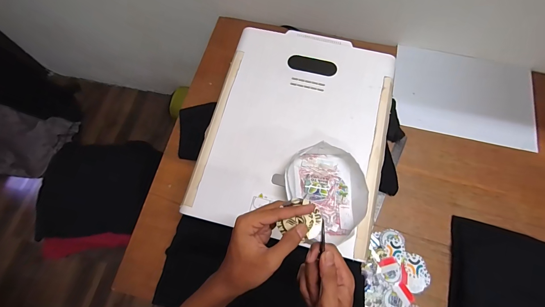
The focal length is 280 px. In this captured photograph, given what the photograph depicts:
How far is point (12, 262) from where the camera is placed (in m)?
1.467

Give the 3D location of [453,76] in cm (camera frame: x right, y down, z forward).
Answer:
(58.0, -24.8, 88.4)

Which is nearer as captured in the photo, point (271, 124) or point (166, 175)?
point (271, 124)

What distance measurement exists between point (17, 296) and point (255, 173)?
1.636m

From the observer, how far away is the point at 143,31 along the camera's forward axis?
1678mm

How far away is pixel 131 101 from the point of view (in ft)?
6.008

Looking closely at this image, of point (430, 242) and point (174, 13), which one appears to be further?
point (174, 13)

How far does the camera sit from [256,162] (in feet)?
2.032

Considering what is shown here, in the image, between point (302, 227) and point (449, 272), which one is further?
point (449, 272)

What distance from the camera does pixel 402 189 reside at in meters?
0.755

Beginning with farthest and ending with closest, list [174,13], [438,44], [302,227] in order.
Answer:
[174,13], [438,44], [302,227]

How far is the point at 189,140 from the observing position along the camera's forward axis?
0.808 m

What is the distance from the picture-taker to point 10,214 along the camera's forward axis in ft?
5.183

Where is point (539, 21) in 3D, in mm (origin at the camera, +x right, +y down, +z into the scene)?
(763, -375, 786)

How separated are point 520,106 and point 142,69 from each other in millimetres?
1904

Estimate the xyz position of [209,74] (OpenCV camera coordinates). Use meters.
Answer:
(-0.206, -0.259, 0.898)

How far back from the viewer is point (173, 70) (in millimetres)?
1839

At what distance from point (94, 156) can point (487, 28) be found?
1357 mm

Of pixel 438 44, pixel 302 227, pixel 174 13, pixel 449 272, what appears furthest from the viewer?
pixel 174 13

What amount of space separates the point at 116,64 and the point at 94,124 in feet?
1.353

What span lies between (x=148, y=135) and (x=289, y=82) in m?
1.397

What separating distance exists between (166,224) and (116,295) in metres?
0.964

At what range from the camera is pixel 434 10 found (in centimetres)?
86.9
